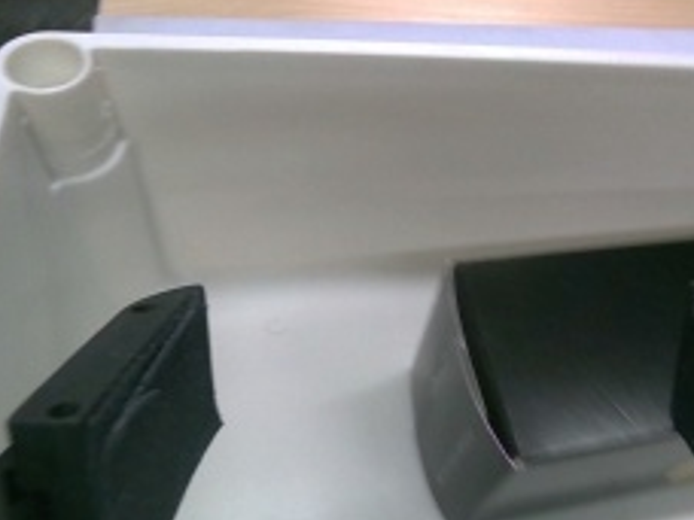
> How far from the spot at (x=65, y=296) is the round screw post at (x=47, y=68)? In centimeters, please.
The distance is about 5.0 cm.
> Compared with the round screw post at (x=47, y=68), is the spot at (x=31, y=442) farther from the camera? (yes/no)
No
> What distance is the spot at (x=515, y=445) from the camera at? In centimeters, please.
That's 12.4 cm.
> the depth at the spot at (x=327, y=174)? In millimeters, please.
Approximately 178 mm.
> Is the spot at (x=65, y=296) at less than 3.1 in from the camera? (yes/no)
No
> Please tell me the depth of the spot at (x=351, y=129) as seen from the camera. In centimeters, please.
It's 16.6 cm away.
